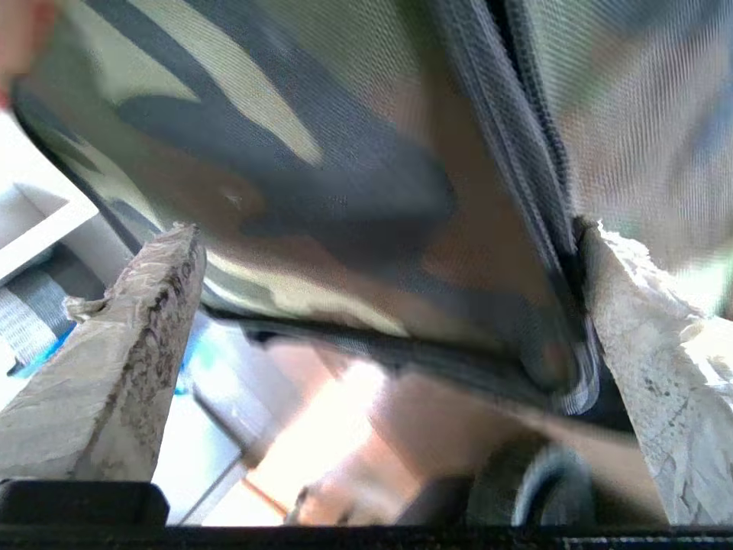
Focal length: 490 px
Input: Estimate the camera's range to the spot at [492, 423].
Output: The depth is 22.3 inches.
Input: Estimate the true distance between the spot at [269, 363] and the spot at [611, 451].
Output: It comes to 26.2 inches.
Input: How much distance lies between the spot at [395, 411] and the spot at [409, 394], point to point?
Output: They're about 3.3 inches apart.
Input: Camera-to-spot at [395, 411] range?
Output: Its depth is about 29.2 inches.
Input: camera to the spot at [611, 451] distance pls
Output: Close to 18.0 inches.
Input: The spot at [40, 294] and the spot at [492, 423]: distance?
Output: About 66.0 inches.
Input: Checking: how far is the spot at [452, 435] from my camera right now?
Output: Maybe 26.3 inches.
